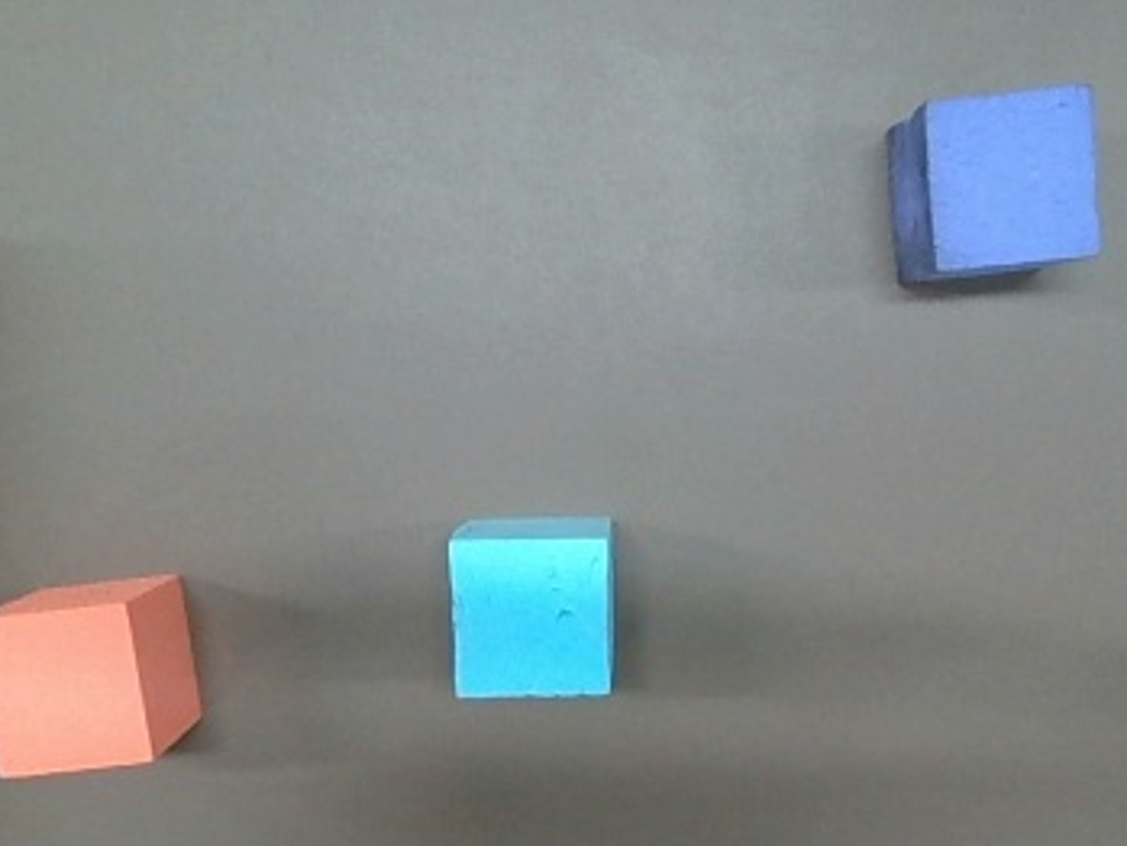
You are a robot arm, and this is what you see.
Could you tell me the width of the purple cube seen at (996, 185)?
0.074 meters

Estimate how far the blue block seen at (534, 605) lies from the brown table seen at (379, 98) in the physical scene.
0.208 meters

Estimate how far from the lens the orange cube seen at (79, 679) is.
0.463 meters

